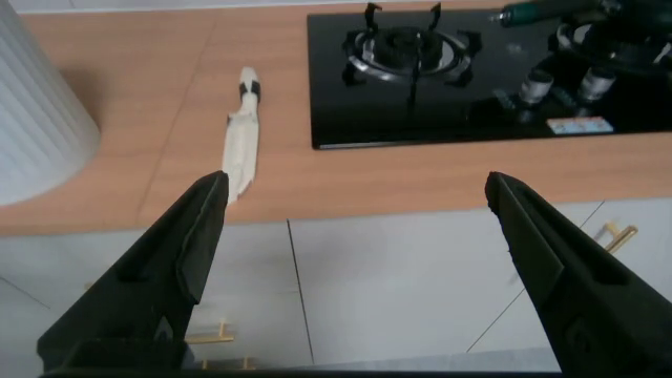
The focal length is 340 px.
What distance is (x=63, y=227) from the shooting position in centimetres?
37.6

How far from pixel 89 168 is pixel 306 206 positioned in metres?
0.260

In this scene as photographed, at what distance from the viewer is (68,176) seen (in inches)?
15.76

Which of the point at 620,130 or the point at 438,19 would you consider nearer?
the point at 620,130

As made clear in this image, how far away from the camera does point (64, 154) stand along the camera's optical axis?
1.310 feet

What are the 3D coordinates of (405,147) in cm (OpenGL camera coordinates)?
(9.3, 5.0, -44.4)

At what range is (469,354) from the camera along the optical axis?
99.3 cm

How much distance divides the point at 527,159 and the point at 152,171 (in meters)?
0.457

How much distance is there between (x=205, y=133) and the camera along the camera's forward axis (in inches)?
17.57

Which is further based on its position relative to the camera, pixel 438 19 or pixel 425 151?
pixel 438 19

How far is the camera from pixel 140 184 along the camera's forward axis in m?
0.389

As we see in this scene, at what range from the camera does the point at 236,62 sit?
561 mm

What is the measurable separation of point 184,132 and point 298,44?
0.891 ft

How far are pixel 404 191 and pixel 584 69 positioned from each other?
400mm

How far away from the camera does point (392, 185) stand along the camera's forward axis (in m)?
0.406

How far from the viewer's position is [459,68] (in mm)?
554

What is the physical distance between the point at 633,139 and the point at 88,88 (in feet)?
2.518

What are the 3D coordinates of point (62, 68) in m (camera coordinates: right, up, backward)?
(-0.427, 0.185, -0.539)

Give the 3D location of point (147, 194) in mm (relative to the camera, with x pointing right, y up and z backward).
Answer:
(-206, -9, -380)

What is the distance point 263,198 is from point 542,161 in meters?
0.347

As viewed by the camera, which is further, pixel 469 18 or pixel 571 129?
pixel 469 18
